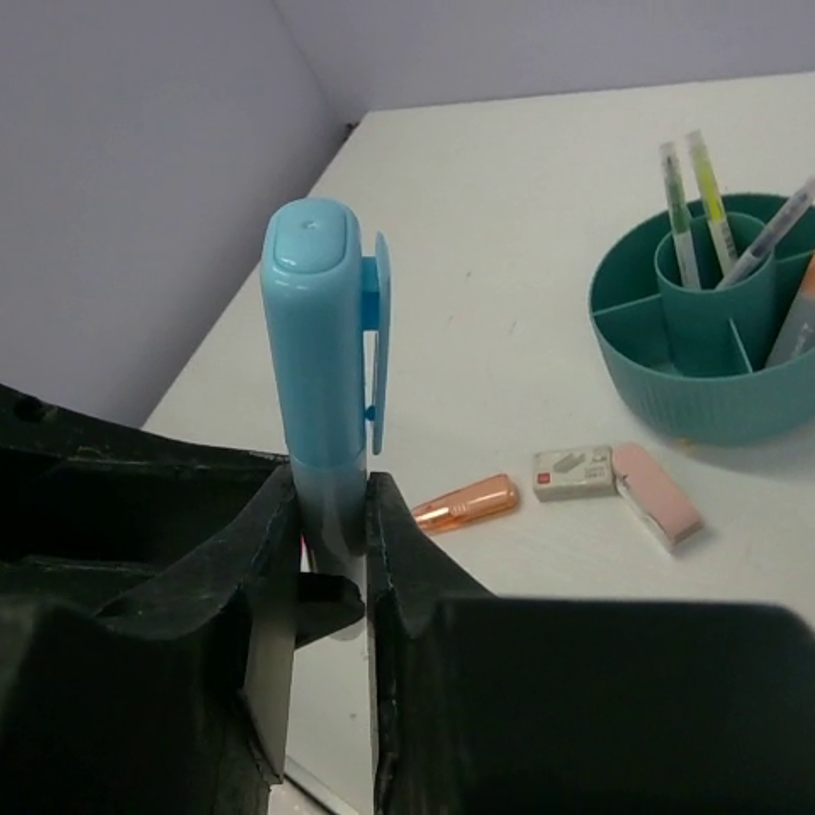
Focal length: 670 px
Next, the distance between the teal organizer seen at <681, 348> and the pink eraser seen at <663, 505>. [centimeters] Estimated: 10.2 cm.
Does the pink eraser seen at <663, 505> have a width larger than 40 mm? No
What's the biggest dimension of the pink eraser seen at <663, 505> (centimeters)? Approximately 6.5 cm.
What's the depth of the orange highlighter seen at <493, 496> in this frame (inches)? 18.8 in from the camera.
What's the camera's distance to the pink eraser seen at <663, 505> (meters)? The camera is 0.399 m from the pink eraser seen at <663, 505>.
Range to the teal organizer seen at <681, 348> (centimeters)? Somewhere near 42.4 cm.
